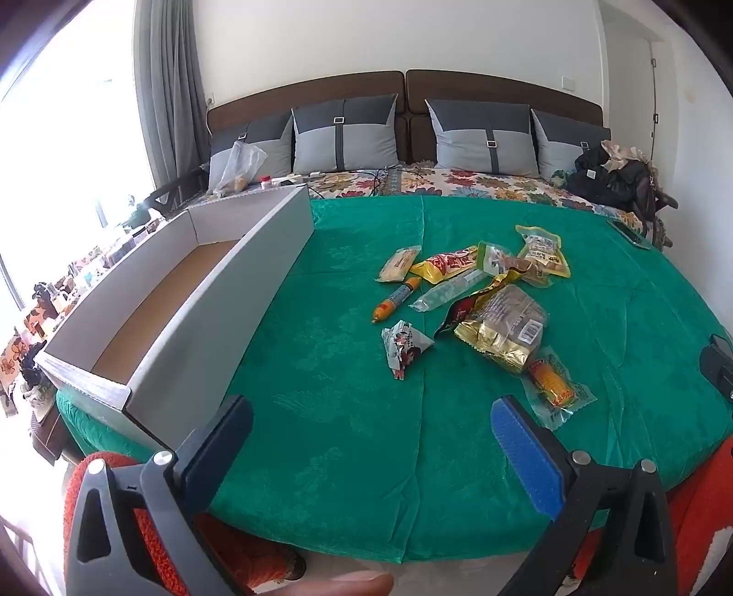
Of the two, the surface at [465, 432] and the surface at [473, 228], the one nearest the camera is the surface at [465, 432].
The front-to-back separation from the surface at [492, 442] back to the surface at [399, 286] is 178 millimetres.
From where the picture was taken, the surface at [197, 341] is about 221 millimetres away.
